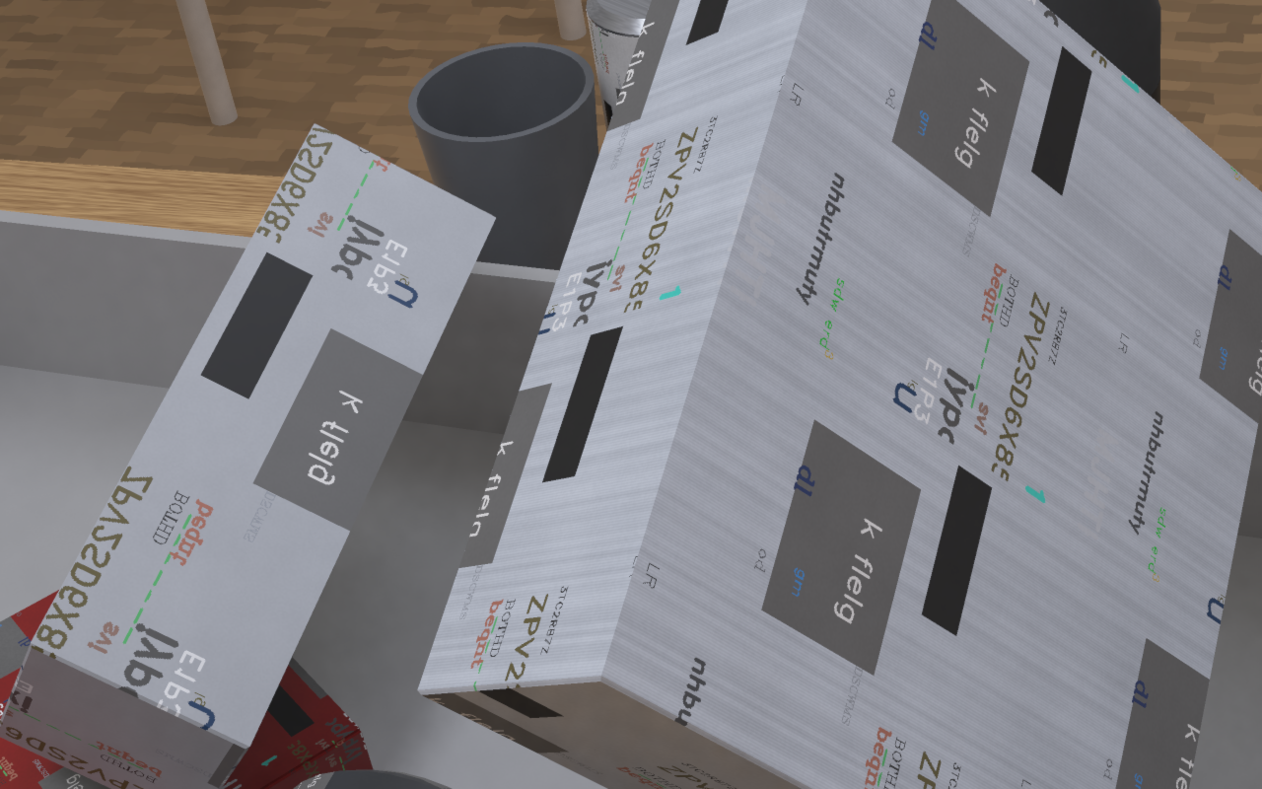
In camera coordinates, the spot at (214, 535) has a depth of 61.1 centimeters.
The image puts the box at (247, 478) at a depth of 62.3 centimeters.
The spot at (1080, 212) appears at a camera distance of 52.8 centimeters.
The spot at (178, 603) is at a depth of 59.9 centimeters.
